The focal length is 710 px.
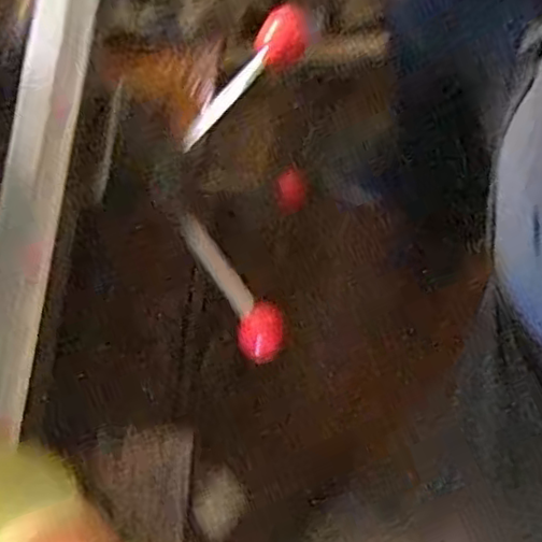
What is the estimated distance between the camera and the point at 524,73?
520mm

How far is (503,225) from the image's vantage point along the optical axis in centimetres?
50.1

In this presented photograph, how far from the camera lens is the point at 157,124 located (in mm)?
729

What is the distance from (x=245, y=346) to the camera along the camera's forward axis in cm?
52.0

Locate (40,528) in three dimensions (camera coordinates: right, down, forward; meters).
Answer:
(-0.107, 0.119, 0.328)

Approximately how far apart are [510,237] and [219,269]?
0.215 m

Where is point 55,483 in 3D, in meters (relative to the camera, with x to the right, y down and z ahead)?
(-0.112, 0.111, 0.370)

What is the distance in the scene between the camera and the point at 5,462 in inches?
15.12

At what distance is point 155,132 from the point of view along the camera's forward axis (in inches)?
28.72

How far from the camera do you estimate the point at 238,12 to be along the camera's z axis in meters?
1.022

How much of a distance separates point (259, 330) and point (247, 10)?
2.149 ft

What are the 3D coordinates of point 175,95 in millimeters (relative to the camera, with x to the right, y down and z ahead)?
(-93, -173, 710)

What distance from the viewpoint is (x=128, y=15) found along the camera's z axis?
93.9cm

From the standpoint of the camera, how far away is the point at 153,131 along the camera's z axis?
2.393 ft

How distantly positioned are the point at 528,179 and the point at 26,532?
368 millimetres

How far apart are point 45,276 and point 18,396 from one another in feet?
0.244
